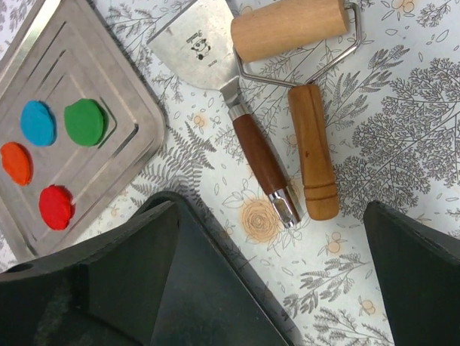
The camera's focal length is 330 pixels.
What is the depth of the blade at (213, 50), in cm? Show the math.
Real size ≈ 7.7 cm
Edges: (179, 13), (236, 76)
Size in pixels = √((236 - 179)² + (76 - 13)²) = 85 px
Depth = focal length × real size / size in pixels = 330 × 7.7 / 85 = 29.9 cm
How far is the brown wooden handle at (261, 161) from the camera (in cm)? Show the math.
Real size ≈ 7.7 cm
Edges: (239, 116), (276, 190)
Size in pixels = √((276 - 239)² + (190 - 116)²) = 83 px
Depth = focal length × real size / size in pixels = 330 × 7.7 / 83 = 30.6 cm
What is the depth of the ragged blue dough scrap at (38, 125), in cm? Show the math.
Real size ≈ 6.0 cm
Edges: (38, 101), (38, 146)
Size in pixels = 146 - 101 = 45 px
Depth = focal length × real size / size in pixels = 330 × 6.0 / 45 = 44.0 cm
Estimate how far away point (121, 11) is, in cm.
37.1
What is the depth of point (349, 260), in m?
0.300
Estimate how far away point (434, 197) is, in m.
0.268
